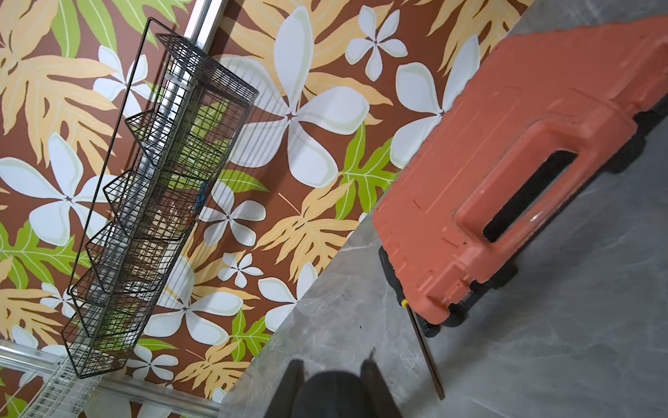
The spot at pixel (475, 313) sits 0.26 m from the camera.
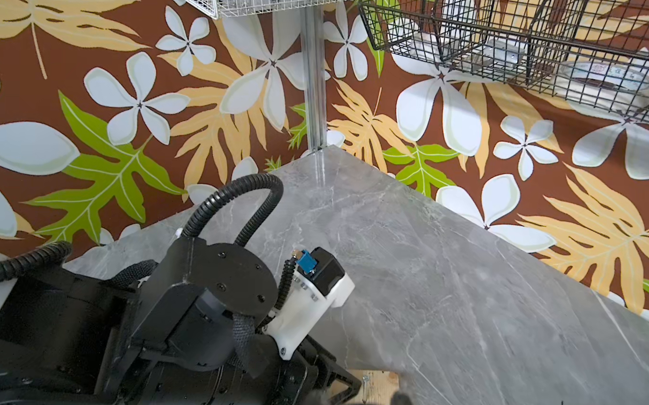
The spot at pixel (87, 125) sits 0.54 m from the camera.
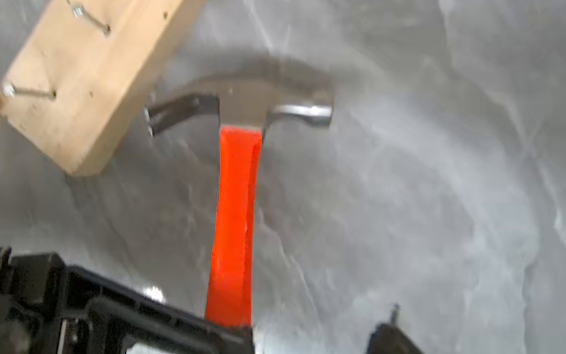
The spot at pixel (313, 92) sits 0.31 m from the camera.
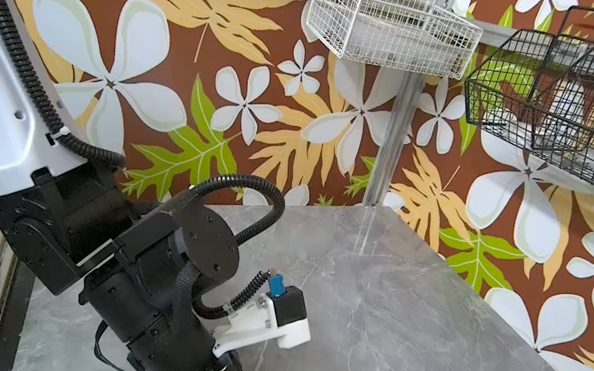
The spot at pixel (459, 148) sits 0.77 m from the camera.
